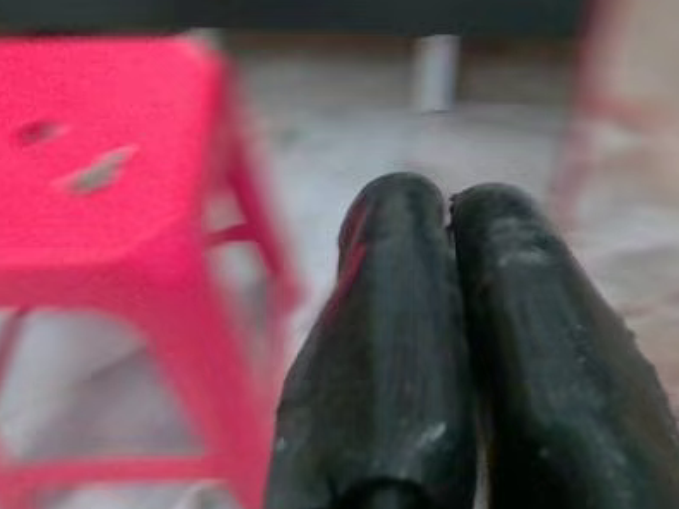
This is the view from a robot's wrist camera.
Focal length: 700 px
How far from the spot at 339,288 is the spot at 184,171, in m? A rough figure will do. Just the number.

0.50

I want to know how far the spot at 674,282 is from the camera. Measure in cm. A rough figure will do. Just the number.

46

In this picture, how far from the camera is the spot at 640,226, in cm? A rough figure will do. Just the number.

42

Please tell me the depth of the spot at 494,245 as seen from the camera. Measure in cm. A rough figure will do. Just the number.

7

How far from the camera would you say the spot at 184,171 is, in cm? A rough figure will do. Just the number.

55

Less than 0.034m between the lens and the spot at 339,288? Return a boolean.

false

